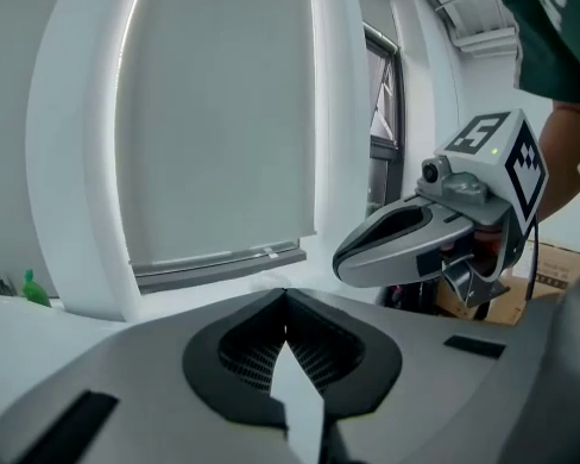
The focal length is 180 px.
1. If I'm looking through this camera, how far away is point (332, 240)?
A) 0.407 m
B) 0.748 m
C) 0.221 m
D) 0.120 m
B
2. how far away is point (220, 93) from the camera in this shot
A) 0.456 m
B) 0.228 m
A
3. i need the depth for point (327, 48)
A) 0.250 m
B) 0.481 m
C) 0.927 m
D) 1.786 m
B
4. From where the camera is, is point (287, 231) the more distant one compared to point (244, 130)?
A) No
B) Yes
B
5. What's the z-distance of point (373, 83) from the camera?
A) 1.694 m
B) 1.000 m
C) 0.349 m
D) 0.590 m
B
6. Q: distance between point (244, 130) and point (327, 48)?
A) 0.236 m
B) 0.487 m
B
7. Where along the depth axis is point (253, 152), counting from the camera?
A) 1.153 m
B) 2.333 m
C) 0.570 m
C
